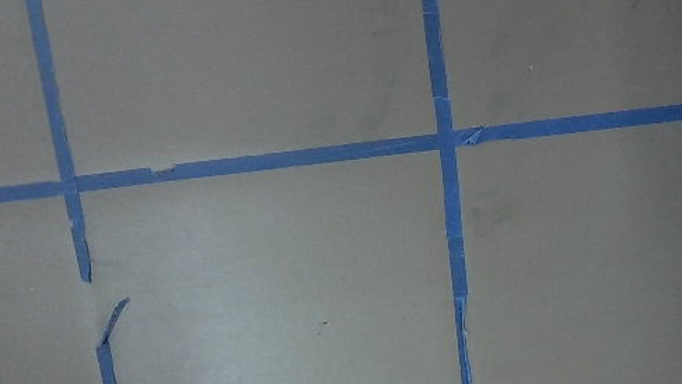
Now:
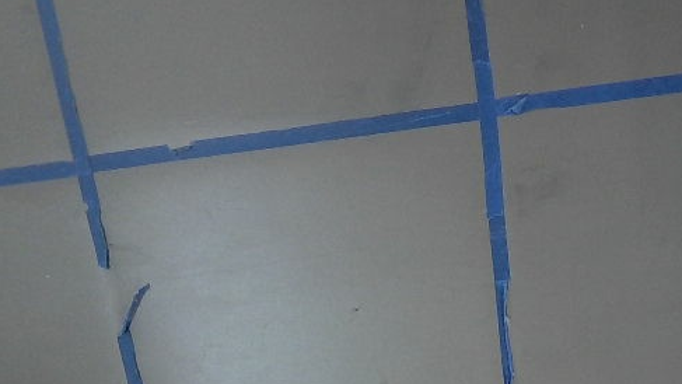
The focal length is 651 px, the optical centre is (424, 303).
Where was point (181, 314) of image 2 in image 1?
[158, 326]
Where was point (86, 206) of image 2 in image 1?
[71, 223]
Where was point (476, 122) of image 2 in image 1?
[436, 151]
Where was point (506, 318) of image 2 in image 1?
[464, 332]
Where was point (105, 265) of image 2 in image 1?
[87, 279]
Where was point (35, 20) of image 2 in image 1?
[30, 51]
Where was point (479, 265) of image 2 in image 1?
[439, 282]
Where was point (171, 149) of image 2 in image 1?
[153, 171]
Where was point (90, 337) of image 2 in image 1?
[70, 347]
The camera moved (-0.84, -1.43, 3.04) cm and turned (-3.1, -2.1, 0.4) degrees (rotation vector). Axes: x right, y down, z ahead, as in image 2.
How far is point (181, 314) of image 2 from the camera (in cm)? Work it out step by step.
Match in image 1: (158, 326)
Lens distortion: small
Without the rotation = (158, 326) rotated by (3.1, 2.1, -0.4) degrees = (186, 292)
Disparity in y = 292 - 314 = -22 px
Pixels from centre = 292 - 303 = -11 px
Depth = (focal length · move down - pixels from centre · move ahead) / disparity = (651 · (-1.43) - (-11) · 3.04) / (-22) = (-930.93 - (-33.44)) / (-22) = -897.49 / (-22) = 40.8 cm
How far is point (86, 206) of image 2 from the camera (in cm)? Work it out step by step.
Match in image 1: (71, 223)
Lens distortion: small
Without the rotation = (71, 223) rotated by (3.1, 2.1, -0.4) degrees = (98, 191)
Disparity in y = 191 - 206 = -15 px
Pixels from centre = 191 - 303 = -112 px
Depth = (focal length · move down - pixels from centre · move ahead) / disparity = (651 · (-1.43) - (-112) · 3.04) / (-15) = (-930.93 - (-340.48)) / (-15) = -590.45 / (-15) = 39.4 cm
